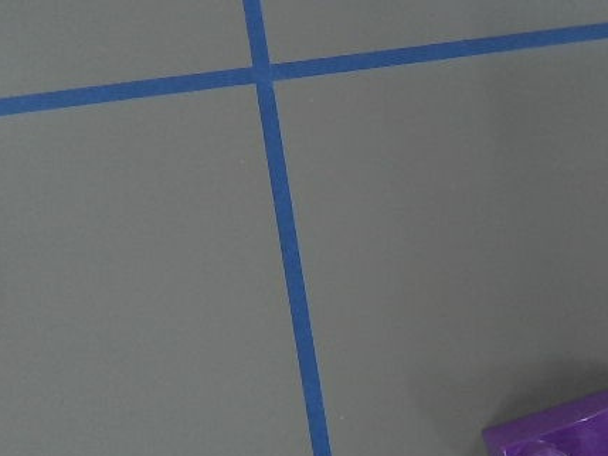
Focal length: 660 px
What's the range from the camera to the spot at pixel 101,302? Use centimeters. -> 37.3 centimeters
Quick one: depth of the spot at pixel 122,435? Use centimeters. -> 36.8 centimeters
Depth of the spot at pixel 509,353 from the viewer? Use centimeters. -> 37.3 centimeters
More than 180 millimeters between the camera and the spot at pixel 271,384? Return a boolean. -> True
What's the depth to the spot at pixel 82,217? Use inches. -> 14.8 inches
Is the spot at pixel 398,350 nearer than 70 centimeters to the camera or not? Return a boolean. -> True
